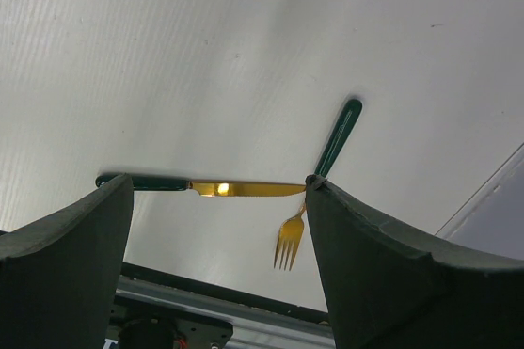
- With respect to the gripper, is the green-handled gold fork at pixel (291, 230) located on the left or on the right?
- Right.
- Compute the distance from the fingertips to the green-handled gold knife at pixel (207, 188).
- 19.5cm.
- What is the projected distance from the fingertips to the green-handled gold fork at pixel (291, 230) along the approach direction?
- 8.1cm.
